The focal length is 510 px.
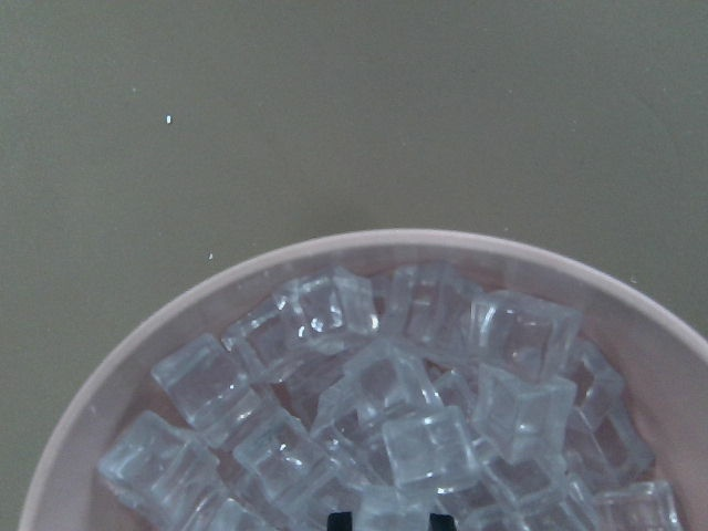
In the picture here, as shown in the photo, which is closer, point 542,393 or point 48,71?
point 542,393

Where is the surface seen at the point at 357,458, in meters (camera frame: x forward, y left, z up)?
(0.162, -0.001, -0.060)

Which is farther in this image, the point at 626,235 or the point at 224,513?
the point at 626,235

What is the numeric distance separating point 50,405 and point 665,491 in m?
0.244

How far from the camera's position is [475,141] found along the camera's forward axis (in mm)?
211

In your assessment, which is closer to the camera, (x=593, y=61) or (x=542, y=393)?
(x=542, y=393)

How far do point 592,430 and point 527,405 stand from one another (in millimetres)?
30

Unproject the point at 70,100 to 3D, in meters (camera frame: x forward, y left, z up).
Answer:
(0.221, 0.123, 0.073)

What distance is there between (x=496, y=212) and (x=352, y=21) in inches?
3.89

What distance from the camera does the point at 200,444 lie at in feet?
0.519

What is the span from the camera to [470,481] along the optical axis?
0.514ft

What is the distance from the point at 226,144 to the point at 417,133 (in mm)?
81

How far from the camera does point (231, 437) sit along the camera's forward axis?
0.161 metres

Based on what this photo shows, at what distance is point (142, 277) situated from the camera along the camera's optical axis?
22.3cm

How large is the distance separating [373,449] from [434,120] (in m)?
0.131

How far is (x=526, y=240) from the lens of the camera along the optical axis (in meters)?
0.212

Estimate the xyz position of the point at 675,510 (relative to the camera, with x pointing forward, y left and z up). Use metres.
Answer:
(0.161, -0.101, -0.076)

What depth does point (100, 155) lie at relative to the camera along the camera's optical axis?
22.2 centimetres

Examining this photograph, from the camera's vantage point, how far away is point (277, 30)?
8.44 inches

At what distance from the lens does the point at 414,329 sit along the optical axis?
155 mm

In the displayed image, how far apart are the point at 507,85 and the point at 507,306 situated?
107 mm

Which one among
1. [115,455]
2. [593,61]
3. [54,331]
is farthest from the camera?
[54,331]

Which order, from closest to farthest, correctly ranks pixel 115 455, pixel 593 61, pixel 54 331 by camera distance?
pixel 115 455 → pixel 593 61 → pixel 54 331
